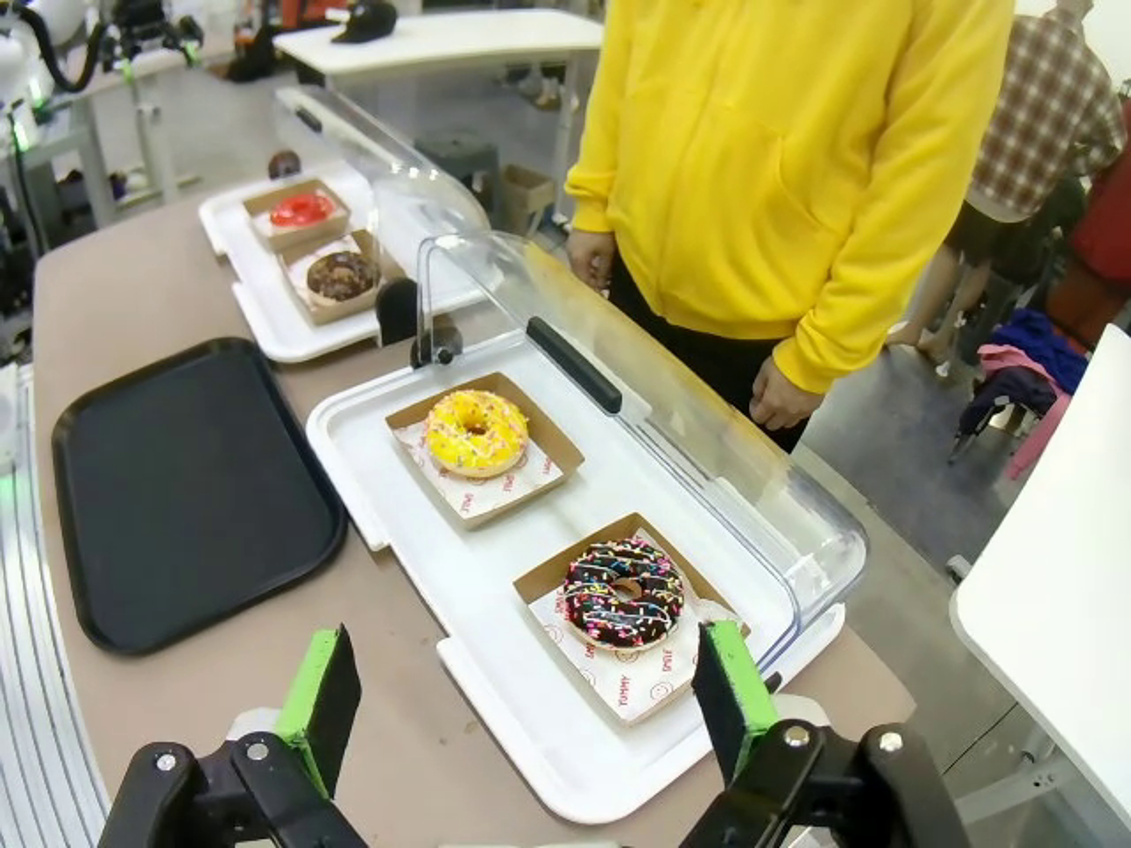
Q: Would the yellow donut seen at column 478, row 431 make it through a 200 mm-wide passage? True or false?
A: True
